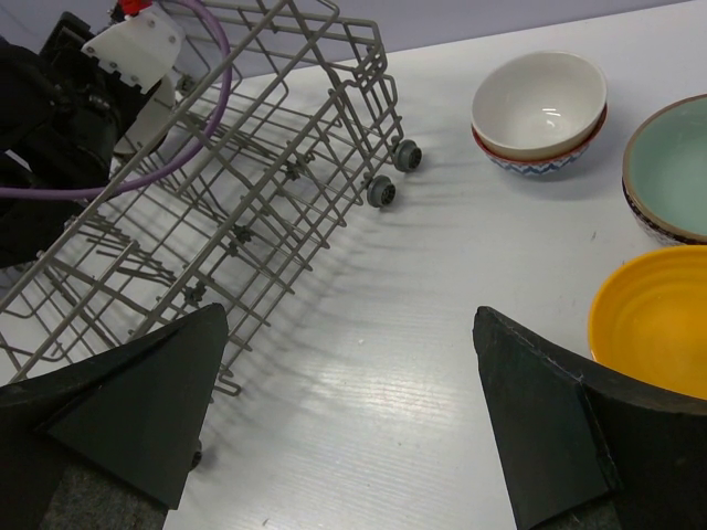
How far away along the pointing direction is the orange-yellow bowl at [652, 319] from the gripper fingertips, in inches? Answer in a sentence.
In the gripper's forward direction, the gap from the tips to the orange-yellow bowl at [652, 319] measures 3.2 inches.
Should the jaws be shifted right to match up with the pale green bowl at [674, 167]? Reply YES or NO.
YES
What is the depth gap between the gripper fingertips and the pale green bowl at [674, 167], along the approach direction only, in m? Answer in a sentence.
The approach-axis offset between the TCP and the pale green bowl at [674, 167] is 0.195 meters.
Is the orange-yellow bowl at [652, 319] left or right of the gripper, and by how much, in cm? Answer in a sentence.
The side-to-side move that centers the gripper on the orange-yellow bowl at [652, 319] is 20.8 centimeters right.
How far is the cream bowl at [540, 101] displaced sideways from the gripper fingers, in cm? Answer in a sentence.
The left/right displacement of the cream bowl at [540, 101] relative to the tool tip is 18.0 centimeters right.
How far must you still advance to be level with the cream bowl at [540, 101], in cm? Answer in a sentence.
In the pointing direction, the distance still to close between the jaws and the cream bowl at [540, 101] is 31.7 centimeters.
